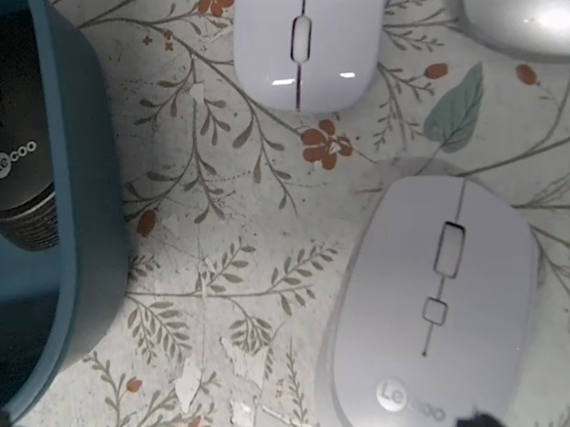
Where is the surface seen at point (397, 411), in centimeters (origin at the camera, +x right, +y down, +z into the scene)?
(3.4, 5.6, 18.0)

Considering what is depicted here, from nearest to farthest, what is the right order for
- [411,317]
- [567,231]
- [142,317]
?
1. [411,317]
2. [567,231]
3. [142,317]

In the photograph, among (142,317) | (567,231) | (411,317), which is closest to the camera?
(411,317)

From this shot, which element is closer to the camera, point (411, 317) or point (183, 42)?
point (411, 317)

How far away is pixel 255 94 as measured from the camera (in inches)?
8.19

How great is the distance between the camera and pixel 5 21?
7.94 inches

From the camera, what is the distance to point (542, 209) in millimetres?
204

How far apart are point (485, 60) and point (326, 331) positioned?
0.114m

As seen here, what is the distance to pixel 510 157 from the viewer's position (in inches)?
8.09

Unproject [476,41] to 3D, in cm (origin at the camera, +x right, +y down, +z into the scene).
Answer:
(7.2, -6.2, 20.5)

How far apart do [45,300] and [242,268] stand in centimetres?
8.9

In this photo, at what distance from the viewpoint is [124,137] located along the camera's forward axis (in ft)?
0.759

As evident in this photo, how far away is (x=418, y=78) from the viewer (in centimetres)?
21.1

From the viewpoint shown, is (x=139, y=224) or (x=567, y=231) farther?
(x=139, y=224)

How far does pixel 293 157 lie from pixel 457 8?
83 millimetres

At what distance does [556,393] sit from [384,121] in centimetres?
10.6

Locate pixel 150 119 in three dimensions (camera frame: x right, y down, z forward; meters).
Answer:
(-0.060, -0.040, 0.230)

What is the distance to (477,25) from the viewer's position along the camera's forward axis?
0.638ft

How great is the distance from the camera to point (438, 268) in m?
0.184

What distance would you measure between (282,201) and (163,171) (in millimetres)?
54

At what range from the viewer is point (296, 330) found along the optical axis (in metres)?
0.217

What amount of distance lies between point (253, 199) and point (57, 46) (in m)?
0.094
